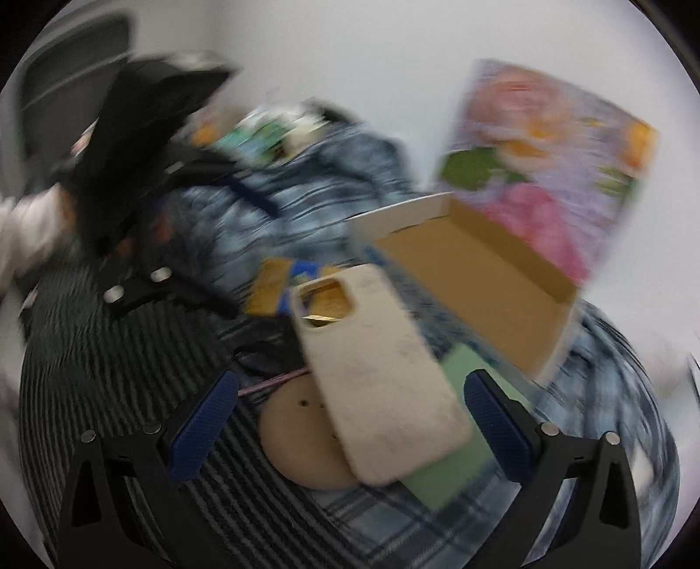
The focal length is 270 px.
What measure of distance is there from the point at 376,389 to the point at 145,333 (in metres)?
0.194

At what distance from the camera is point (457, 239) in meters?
0.337

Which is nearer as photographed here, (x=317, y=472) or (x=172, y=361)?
(x=317, y=472)

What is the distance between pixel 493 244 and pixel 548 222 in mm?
86

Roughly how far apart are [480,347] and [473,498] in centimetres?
11.5

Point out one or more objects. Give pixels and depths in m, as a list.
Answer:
- beige phone case (376,372): 0.157 m
- green sheet (464,460): 0.126 m
- open cardboard box (477,280): 0.286 m

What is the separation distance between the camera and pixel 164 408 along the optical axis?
0.144 metres

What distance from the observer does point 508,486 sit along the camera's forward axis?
0.133 metres

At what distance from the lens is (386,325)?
17.6 cm

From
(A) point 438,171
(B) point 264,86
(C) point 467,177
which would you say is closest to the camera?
(C) point 467,177

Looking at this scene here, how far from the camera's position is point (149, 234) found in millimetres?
116

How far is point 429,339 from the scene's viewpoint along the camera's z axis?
0.231m

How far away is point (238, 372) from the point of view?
0.625 ft

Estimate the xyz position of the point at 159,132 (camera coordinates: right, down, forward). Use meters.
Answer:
(-0.116, -0.097, 0.110)

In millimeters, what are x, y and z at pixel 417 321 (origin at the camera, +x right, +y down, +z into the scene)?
(61, 27, 241)

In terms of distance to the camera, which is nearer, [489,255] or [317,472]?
[317,472]

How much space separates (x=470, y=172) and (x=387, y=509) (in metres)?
0.417

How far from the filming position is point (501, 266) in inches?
11.96
